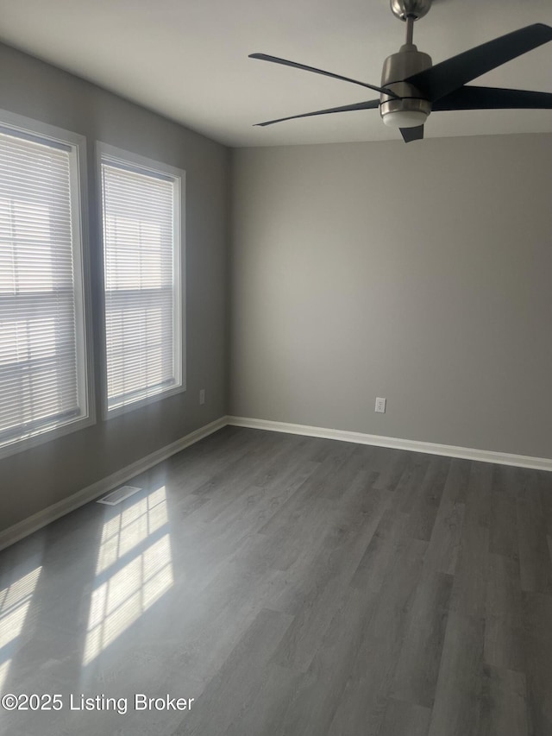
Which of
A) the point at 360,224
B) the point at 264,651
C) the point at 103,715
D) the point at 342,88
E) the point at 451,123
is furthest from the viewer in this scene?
the point at 360,224

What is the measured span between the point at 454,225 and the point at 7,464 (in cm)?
346

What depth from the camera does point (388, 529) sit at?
3.10 m

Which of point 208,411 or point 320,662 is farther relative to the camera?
point 208,411

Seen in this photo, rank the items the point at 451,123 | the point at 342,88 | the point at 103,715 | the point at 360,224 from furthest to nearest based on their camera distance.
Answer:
the point at 360,224, the point at 451,123, the point at 342,88, the point at 103,715

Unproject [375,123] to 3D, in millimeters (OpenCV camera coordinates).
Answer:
(685, -1679, 3738)

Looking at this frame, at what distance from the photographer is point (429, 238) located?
14.0 feet

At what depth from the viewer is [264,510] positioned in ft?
10.8

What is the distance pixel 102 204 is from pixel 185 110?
0.90m

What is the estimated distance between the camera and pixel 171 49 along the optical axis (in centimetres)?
259

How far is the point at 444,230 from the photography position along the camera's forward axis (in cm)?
420

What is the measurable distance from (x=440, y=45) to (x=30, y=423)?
276cm

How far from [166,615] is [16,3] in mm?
2561

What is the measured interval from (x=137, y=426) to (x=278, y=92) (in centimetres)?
234

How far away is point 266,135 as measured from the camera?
420cm

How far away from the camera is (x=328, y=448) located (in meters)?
4.51

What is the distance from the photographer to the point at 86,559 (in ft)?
8.86

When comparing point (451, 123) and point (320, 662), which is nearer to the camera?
point (320, 662)

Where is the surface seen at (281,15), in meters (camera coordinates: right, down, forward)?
(0.02, -1.43, 2.21)

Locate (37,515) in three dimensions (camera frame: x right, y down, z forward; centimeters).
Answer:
(-132, 81, 300)

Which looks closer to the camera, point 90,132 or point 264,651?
point 264,651

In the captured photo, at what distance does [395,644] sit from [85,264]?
8.38ft

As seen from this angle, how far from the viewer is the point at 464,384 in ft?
14.1
